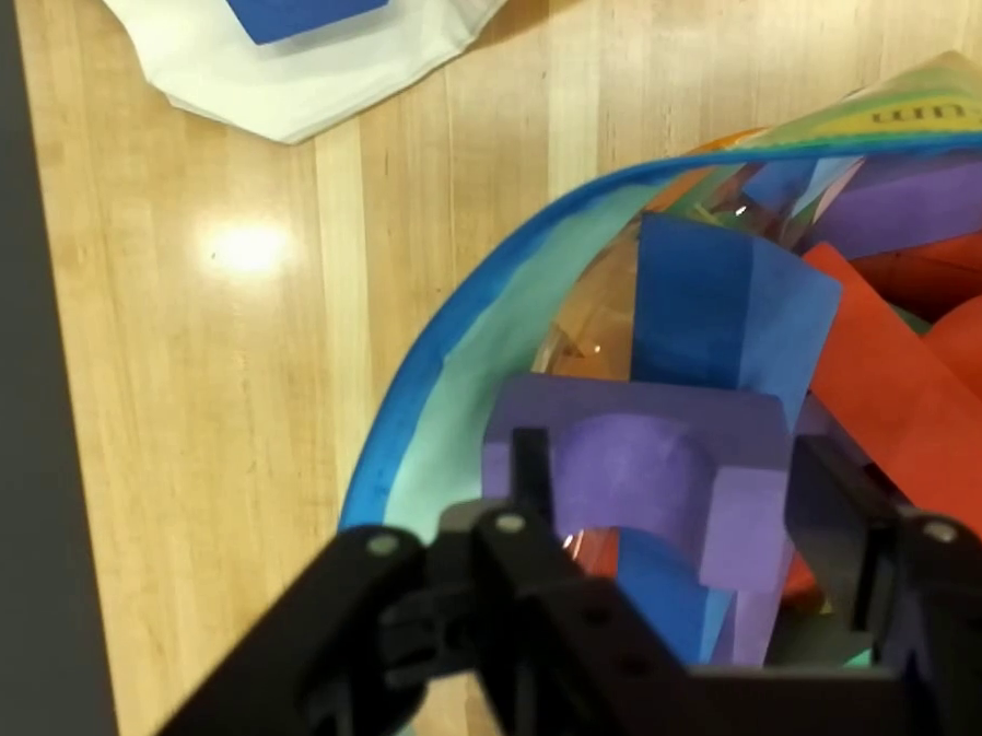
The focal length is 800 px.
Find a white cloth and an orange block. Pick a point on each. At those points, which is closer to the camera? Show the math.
White cloth: pixel (280, 89), depth ≈ 43.7 cm
Orange block: pixel (897, 400), depth ≈ 26.3 cm
Comparison: 26.3 < 43.7
Closer: orange block
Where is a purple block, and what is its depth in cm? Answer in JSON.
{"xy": [916, 200], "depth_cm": 30.5}
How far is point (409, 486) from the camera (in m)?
0.218
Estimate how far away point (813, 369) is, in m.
0.257
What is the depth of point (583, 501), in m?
0.214
